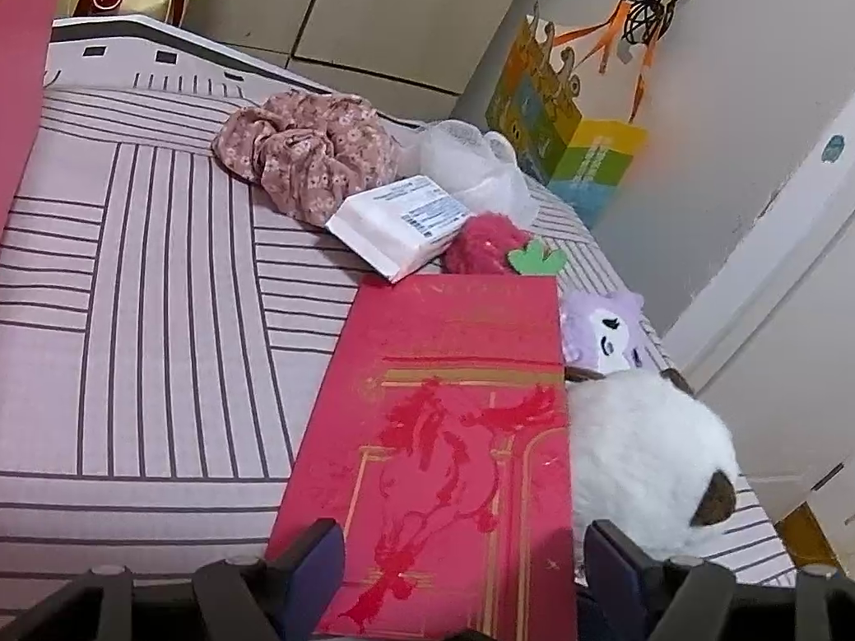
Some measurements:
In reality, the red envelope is 0.088 metres wide.
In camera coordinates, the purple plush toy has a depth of 0.281 metres.
